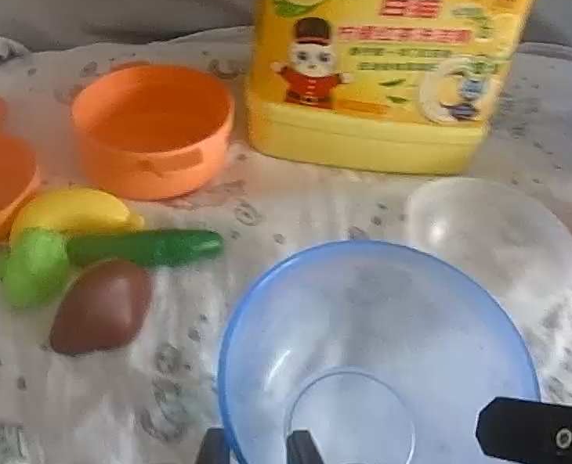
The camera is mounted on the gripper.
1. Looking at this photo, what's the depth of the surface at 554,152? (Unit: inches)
About 16.0 inches.
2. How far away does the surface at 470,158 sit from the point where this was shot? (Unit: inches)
About 14.4 inches.
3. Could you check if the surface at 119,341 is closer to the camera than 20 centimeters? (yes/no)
No.
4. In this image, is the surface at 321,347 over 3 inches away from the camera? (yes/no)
Yes.
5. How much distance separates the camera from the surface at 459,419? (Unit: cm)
About 17.4 centimeters.
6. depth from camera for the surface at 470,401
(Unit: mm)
About 176 millimeters.
